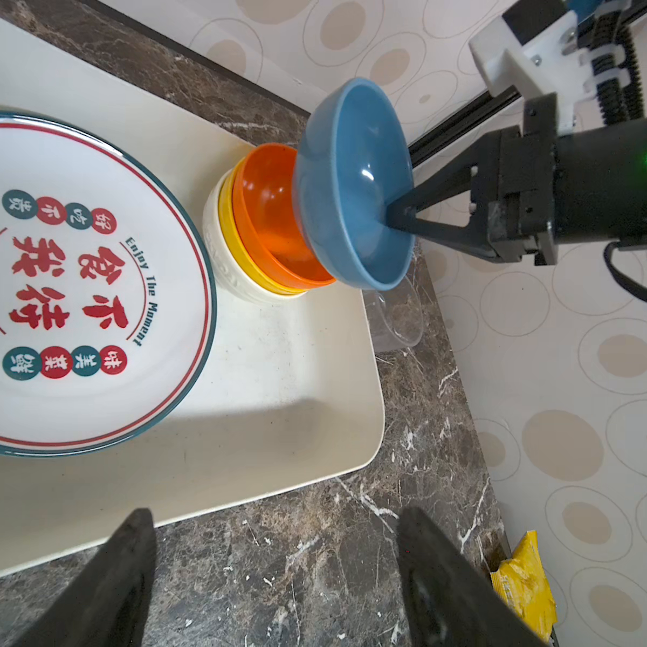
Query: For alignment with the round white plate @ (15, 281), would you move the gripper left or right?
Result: My answer: left.
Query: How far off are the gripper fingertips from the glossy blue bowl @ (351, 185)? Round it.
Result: Distance is 0.23 meters.
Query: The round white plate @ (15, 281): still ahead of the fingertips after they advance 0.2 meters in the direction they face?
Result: no
